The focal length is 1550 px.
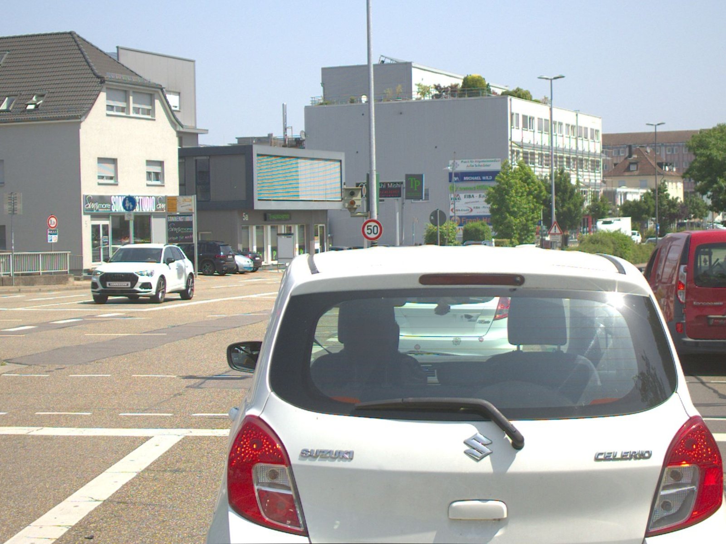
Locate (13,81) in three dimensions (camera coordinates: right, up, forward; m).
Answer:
(-17.92, 9.69, 79.40)

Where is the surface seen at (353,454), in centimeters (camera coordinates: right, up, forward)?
(-3, -51, 440)

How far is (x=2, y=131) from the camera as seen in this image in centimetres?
7701

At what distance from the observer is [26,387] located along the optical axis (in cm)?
1669

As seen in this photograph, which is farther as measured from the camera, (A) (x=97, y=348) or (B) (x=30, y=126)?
(B) (x=30, y=126)

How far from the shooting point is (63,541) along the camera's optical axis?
8.10m

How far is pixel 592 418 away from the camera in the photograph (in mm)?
4745

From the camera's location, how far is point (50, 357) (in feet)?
69.0

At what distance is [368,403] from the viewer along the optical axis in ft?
17.4

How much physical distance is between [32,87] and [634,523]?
76823 mm

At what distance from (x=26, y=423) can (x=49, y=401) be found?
76.8 inches

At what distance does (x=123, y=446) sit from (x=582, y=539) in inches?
313

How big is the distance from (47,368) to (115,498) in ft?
33.2

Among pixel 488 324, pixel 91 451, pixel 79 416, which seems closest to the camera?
pixel 488 324

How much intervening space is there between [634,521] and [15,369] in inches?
616

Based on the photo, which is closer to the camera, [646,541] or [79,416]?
[646,541]

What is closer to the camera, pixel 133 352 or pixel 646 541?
pixel 646 541

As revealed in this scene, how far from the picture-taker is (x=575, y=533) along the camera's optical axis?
14.4 ft

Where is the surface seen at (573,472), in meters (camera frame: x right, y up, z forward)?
(0.59, -0.56, 4.38)

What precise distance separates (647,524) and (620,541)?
10 cm

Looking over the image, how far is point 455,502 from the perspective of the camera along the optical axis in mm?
4349

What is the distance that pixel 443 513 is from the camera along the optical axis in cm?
438

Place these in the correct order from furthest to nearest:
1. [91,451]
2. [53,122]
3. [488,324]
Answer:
[53,122] → [91,451] → [488,324]
